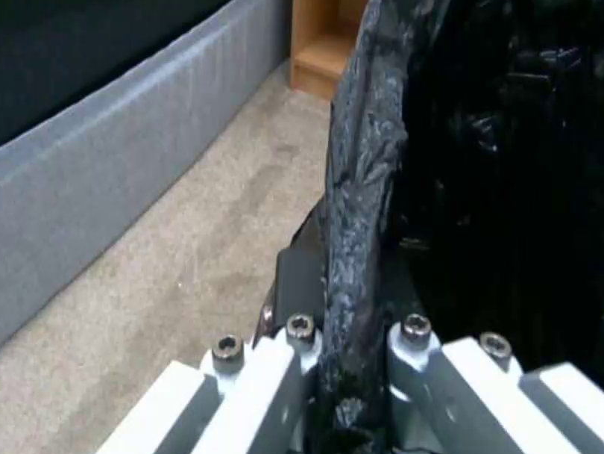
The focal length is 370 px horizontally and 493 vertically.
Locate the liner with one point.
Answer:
[361, 198]

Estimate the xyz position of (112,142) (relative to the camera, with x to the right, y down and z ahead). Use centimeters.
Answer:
(-30.3, -10.1, 57.9)

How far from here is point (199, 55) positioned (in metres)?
0.715

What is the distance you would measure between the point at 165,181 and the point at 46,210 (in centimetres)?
22.7

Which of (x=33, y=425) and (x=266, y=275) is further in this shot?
(x=266, y=275)

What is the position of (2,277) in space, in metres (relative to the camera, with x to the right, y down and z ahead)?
(-0.401, 0.051, 0.479)

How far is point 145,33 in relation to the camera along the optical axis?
2.046 ft

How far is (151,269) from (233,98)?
39.1 centimetres

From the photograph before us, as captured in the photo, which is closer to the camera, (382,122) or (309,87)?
(382,122)

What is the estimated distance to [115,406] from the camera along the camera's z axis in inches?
18.60

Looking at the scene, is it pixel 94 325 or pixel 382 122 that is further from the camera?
pixel 94 325

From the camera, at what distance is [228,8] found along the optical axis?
2.651 ft

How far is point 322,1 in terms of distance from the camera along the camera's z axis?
1.023 meters

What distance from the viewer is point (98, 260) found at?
2.000 ft

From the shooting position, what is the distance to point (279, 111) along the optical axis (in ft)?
3.078

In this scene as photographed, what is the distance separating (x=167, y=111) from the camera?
26.50 inches

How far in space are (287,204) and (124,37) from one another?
13.98 inches

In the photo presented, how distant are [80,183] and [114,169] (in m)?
0.060
